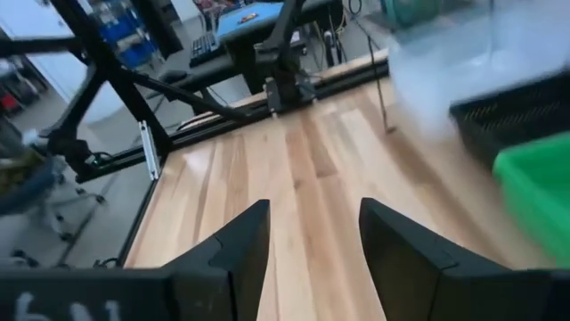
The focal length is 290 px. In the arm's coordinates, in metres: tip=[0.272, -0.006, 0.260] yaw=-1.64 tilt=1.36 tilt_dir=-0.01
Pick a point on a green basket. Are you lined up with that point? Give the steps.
Green basket: at (539, 191)
Spot straight below the gripper: below the picture
Gap right in the picture ≈ 0.182 m
Gap up in the picture ≈ 0.122 m
Picture right, in the arm's axes = (cos(yaw), sin(yaw)) = (cos(-1.64), sin(-1.64)) = (-0.069, -0.998)
Picture up, in the arm's axes = (-sin(yaw), cos(yaw)) = (0.998, -0.069)
Move = gap right × picture right + gap up × picture up = 0.182 × (-0.069, -0.998) + 0.122 × (0.998, -0.069) = (0.109, -0.190) m
Target = tip + move = (0.272, -0.006) + (0.109, -0.190) = (0.381, -0.196) m
Length of the move = √(0.109² + (-0.190)²) = 0.219 m
Lined up (within 0.02 m)? 0.219 ≥ 0.02, so no
